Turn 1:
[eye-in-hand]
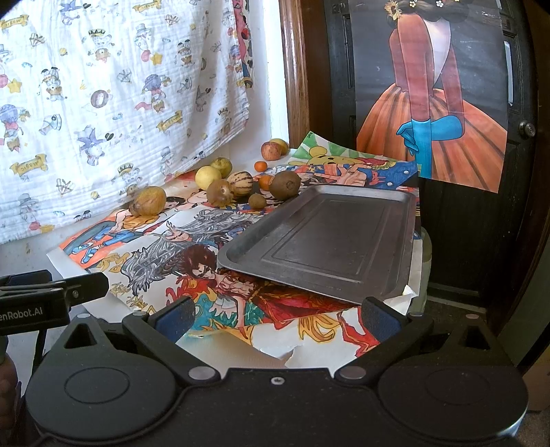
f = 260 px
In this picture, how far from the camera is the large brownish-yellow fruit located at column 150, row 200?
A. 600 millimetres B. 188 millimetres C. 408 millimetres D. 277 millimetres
C

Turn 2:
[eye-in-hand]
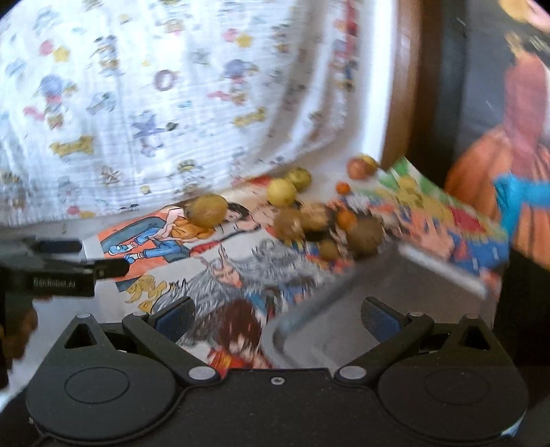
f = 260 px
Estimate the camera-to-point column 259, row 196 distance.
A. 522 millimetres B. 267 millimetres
A

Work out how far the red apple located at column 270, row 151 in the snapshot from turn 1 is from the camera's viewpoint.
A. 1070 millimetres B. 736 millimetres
B

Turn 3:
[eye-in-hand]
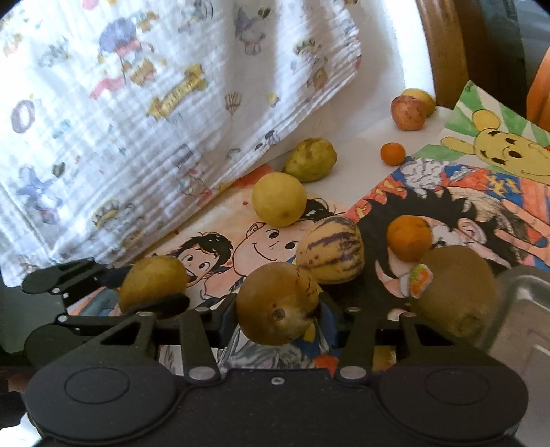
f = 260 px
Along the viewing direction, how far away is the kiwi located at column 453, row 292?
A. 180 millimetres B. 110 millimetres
B

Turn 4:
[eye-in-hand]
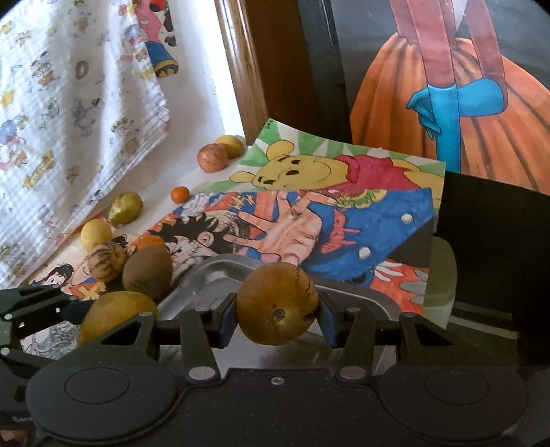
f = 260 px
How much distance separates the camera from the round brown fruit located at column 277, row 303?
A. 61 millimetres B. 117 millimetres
B

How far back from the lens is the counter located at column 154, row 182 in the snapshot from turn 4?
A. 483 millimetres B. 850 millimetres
A

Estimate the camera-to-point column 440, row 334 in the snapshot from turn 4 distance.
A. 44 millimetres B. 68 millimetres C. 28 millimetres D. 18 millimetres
B

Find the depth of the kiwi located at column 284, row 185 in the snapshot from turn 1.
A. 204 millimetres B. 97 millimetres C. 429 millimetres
C

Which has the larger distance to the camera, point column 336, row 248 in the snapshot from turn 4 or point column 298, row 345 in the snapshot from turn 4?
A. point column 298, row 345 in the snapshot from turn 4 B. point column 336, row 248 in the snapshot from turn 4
B

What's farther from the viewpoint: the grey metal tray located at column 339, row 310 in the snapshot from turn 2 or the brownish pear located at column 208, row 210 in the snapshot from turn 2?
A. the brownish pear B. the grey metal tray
A

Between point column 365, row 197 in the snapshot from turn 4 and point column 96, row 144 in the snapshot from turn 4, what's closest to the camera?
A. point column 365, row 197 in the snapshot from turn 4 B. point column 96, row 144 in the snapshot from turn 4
A

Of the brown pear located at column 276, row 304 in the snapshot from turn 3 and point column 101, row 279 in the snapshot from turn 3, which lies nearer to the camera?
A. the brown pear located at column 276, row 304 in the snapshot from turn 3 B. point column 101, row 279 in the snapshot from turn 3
A

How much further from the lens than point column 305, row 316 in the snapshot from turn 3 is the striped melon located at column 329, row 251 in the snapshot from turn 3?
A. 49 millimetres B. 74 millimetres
A

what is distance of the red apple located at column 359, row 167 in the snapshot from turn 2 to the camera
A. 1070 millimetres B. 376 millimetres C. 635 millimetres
C

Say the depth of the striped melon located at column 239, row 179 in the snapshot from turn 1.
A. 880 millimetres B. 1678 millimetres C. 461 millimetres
C

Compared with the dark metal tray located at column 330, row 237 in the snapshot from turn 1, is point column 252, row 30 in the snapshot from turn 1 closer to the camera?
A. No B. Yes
A

